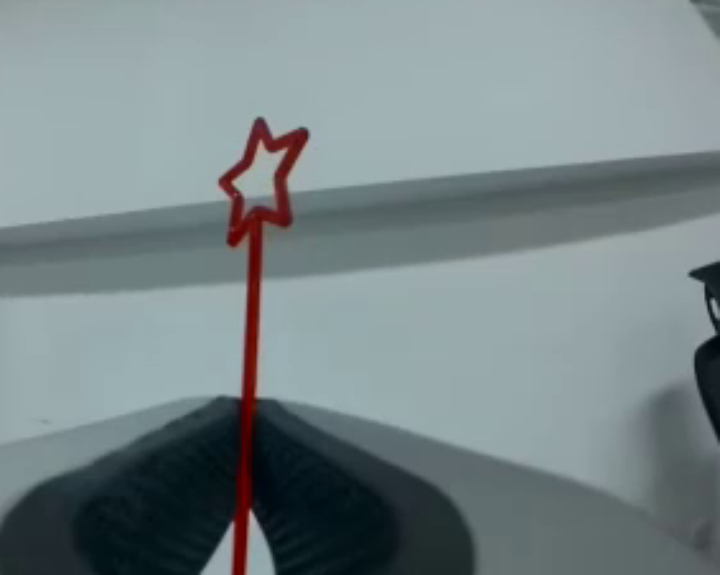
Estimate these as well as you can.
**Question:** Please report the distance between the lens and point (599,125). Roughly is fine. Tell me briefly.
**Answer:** About 38 inches.

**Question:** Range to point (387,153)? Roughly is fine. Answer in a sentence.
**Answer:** Point (387,153) sits about 34 inches away.

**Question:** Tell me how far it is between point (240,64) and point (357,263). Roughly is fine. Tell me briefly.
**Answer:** Best guess: 24 inches.

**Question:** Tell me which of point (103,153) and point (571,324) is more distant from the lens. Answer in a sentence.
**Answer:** The farther one is point (571,324).

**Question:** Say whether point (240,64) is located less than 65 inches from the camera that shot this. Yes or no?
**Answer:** yes

